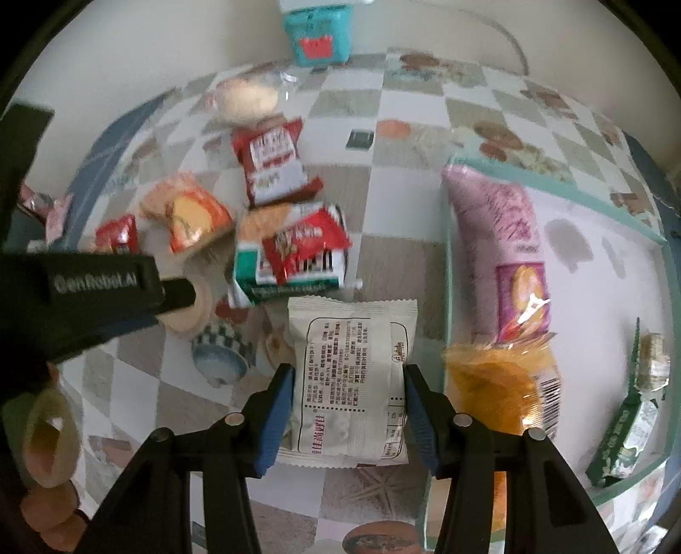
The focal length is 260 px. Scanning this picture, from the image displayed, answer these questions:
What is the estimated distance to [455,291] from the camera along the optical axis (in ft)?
0.393

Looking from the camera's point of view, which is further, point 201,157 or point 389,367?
point 201,157

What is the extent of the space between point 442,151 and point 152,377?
0.289m

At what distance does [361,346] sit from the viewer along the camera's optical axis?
0.119 metres

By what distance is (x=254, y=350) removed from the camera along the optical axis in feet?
0.498

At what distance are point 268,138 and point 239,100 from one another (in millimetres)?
75

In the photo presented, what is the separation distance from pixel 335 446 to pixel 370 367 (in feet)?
0.132

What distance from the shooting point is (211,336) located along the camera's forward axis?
0.157m

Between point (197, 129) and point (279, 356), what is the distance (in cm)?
28.5

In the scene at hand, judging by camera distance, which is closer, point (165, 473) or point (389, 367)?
point (165, 473)

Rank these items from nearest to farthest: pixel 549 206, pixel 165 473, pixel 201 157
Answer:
1. pixel 165 473
2. pixel 549 206
3. pixel 201 157

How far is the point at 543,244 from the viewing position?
0.483 feet

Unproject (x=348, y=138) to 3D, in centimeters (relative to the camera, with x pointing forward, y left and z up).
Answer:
(18.9, -0.3, 13.5)

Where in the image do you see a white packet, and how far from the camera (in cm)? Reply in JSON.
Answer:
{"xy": [353, 366], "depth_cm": 11.5}

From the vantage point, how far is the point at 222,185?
0.191 metres

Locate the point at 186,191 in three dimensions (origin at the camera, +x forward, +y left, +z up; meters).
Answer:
(0.151, 0.114, 0.078)

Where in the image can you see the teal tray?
(553, 179)

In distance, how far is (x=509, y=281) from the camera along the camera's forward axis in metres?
0.106

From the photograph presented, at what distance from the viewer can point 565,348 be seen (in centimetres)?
12.7
